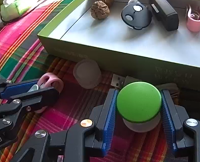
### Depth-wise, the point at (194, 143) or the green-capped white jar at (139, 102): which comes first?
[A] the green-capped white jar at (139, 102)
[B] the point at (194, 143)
B

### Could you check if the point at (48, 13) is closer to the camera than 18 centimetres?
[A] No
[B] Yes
A

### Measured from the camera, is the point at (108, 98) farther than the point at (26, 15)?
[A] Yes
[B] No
B

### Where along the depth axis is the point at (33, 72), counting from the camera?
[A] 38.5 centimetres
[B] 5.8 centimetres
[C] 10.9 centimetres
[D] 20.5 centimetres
D

